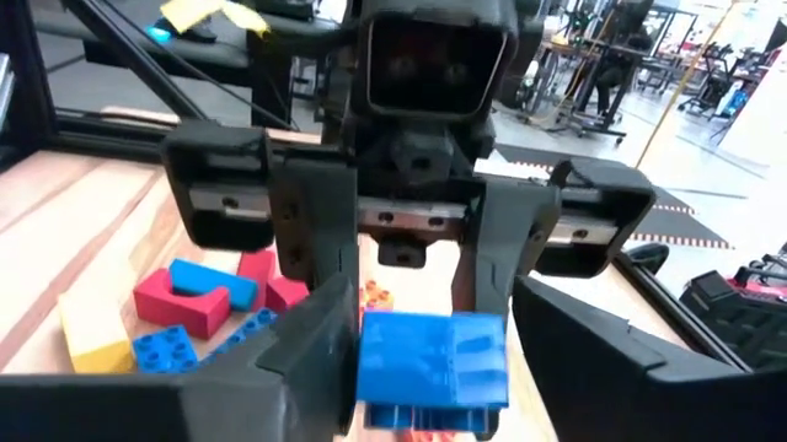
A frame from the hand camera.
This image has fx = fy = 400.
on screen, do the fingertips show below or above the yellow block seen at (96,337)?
In the photo, the fingertips are above the yellow block seen at (96,337).

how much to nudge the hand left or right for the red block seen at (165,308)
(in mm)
Estimate: 184 mm left.

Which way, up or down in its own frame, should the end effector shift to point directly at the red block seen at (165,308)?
You'd move down.

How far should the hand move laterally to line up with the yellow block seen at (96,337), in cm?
It's 20.5 cm left.

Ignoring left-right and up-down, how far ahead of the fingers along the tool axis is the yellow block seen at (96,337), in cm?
11.6 cm in the pointing direction.

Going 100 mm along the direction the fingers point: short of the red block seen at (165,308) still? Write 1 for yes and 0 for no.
1

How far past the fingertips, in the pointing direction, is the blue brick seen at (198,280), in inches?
That'd be 7.5 in.

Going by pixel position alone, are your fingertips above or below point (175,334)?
The fingertips appear above point (175,334) in the picture.

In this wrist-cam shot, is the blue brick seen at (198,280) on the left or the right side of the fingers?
It's left for the blue brick seen at (198,280).

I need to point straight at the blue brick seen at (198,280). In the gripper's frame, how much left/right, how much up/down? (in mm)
You'd move 174 mm left and 100 mm down.

